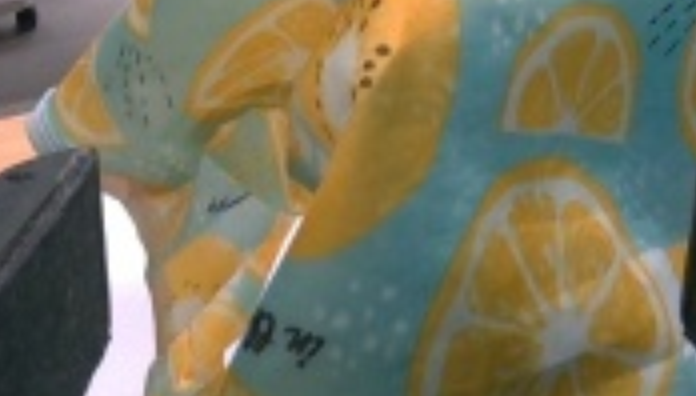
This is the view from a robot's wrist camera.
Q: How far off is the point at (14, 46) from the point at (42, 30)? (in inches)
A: 3.7 inches
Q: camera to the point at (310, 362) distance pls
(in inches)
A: 4.4 inches
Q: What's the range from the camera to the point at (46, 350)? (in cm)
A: 8.6 centimetres
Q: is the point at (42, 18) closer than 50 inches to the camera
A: no
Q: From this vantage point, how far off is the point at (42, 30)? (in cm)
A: 197.4 centimetres
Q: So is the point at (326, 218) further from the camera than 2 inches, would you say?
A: yes
